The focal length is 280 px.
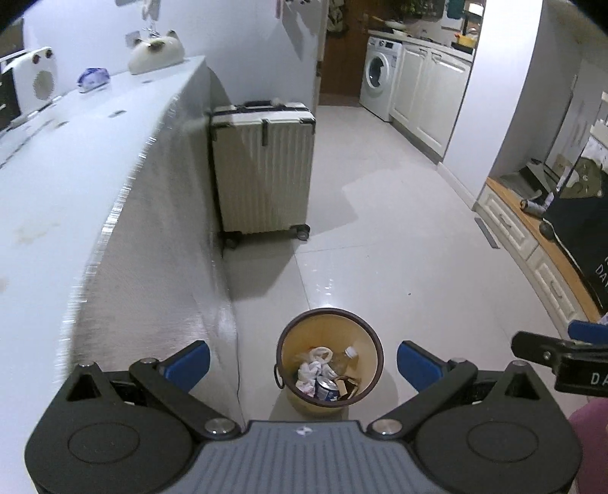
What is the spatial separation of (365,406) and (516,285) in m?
1.019

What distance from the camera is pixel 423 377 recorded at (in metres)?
0.110

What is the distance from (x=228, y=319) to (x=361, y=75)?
3045mm

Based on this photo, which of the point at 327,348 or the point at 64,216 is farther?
the point at 327,348

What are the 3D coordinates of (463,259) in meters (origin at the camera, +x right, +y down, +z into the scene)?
(0.774, -0.092, 1.224)

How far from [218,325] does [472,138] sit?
5.694ft

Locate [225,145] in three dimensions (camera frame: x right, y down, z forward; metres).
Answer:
(-0.250, -0.421, 0.810)

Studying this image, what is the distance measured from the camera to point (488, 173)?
1.309m

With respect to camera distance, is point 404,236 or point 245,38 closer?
point 245,38

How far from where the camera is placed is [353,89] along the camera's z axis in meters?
2.648

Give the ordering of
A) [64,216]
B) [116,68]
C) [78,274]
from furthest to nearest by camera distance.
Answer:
[116,68] > [64,216] > [78,274]

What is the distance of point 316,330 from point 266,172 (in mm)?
561

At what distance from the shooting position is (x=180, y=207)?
1.129 ft

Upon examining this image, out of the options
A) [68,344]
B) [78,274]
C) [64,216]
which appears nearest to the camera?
[68,344]

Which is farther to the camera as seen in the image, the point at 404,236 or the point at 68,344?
the point at 404,236

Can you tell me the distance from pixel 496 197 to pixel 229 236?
1.430 meters

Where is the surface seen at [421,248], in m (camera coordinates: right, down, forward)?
(0.552, -0.138, 1.246)

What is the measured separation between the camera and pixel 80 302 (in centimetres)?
10.4

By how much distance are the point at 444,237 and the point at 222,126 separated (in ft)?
3.758

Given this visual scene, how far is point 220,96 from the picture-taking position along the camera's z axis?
0.853 m

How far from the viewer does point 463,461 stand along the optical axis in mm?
43

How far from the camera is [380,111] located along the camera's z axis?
7.601 ft

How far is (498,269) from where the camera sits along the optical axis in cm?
120.8
